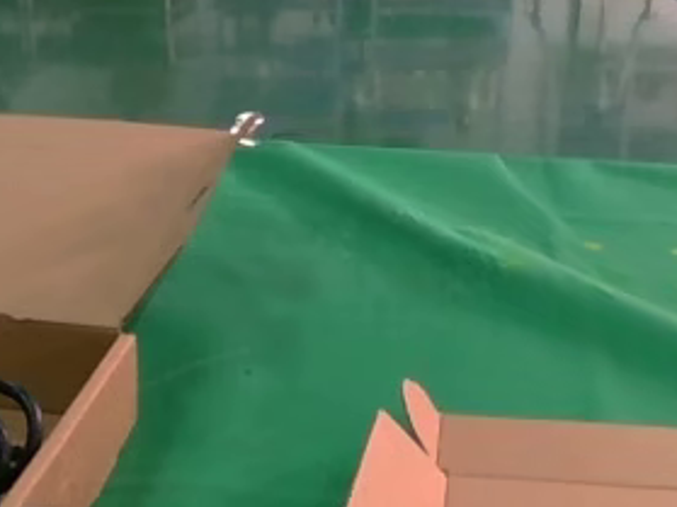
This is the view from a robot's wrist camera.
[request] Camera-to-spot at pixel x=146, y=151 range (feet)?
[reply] 2.0 feet
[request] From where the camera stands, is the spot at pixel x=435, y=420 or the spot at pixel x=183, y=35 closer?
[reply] the spot at pixel x=435, y=420
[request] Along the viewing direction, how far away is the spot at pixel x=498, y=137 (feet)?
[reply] 9.7 feet
